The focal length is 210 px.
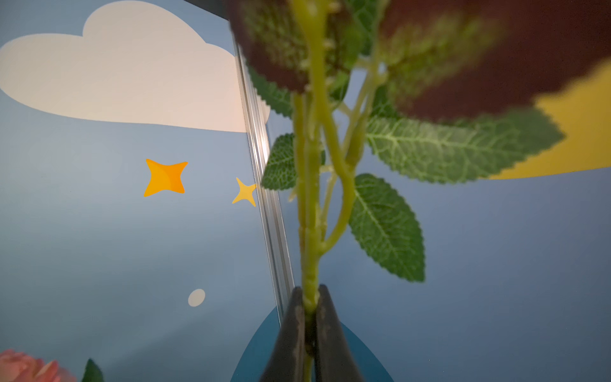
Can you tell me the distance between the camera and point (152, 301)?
0.32 meters

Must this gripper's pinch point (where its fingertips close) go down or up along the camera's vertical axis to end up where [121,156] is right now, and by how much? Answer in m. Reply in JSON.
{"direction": "up", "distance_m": 0.084}

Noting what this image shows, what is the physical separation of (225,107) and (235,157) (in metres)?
0.10

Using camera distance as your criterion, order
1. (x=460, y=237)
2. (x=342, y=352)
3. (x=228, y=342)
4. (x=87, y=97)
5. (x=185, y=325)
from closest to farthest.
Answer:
(x=342, y=352)
(x=460, y=237)
(x=87, y=97)
(x=185, y=325)
(x=228, y=342)

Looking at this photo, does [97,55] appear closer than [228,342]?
Yes

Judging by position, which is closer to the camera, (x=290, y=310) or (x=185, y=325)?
(x=290, y=310)

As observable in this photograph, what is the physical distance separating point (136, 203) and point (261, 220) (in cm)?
22.6

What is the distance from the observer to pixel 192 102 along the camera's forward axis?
1.354ft

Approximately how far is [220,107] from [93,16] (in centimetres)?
21.1

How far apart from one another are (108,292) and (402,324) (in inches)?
16.23

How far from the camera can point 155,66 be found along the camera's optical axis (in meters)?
0.37

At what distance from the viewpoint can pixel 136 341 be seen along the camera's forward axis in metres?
0.30

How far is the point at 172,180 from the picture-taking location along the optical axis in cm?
36.7

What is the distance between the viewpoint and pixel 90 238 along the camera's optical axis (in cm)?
28.3

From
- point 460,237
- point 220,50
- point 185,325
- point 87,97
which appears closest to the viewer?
point 460,237

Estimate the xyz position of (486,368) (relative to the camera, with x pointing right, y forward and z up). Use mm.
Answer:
(203, 240, -198)

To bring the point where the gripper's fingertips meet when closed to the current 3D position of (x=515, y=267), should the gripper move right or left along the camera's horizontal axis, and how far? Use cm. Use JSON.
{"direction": "right", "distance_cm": 21.6}

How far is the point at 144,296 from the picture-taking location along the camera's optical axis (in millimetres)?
316

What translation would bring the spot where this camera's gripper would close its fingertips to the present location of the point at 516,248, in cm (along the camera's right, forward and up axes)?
(21.6, 12.4, -1.5)

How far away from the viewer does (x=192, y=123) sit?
407 mm

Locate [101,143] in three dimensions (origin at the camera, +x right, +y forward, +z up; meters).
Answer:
(-0.293, 0.306, 0.049)

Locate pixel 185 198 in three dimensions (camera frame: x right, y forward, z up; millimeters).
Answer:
(-211, 377, -29)

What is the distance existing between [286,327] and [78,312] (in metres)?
0.35

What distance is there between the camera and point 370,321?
0.35 meters

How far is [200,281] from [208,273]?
0.02 meters

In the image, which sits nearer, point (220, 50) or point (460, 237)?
point (460, 237)

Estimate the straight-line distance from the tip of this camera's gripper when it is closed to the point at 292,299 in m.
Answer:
0.009
